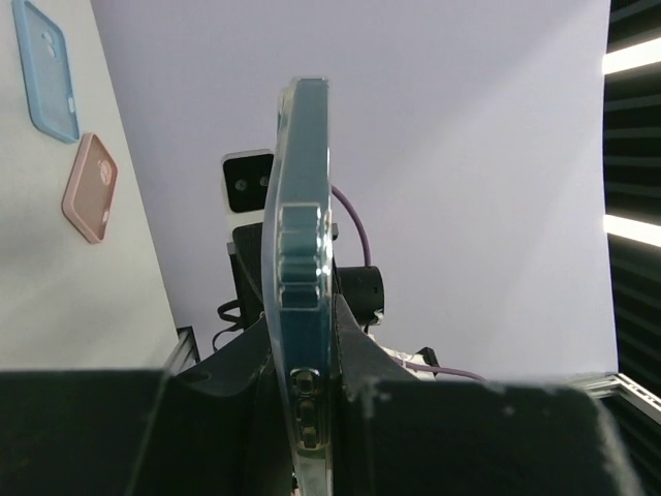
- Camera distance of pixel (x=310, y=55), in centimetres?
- 72.1 centimetres
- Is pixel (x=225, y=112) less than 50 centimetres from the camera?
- no
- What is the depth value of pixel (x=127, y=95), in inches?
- 27.9 inches
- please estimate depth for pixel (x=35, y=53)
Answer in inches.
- 18.2 inches
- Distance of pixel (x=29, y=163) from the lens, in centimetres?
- 42.9 centimetres
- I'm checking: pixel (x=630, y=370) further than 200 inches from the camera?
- no
